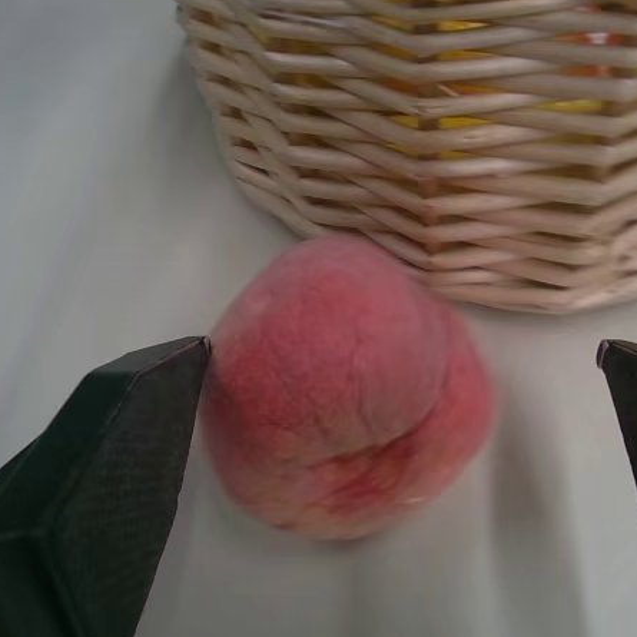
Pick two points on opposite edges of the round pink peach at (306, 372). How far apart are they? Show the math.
Real size ≈ 5.6 cm
Endpoints: (231, 305), (441, 491)
Apparent size = √((441 - 231)² + (491 - 305)²) = 281 px
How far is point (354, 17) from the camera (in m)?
0.11
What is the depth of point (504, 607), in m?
0.12
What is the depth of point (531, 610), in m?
0.12
